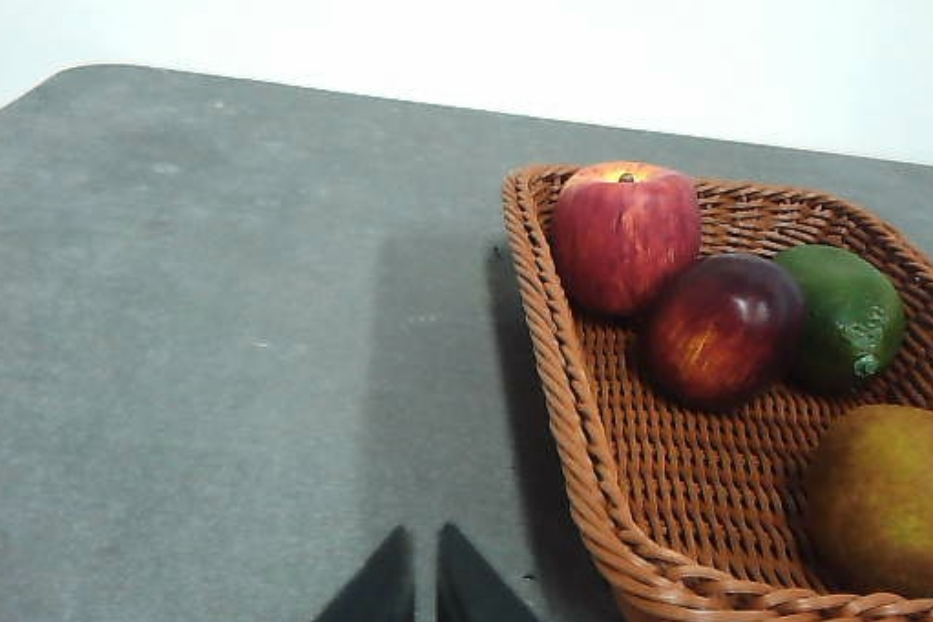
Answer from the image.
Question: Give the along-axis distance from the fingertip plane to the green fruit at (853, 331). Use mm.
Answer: Approximately 216 mm.

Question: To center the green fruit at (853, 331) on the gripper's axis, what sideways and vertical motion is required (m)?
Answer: Move the gripper 0.173 m right and 0.040 m down.

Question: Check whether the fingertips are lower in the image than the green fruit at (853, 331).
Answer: Yes.

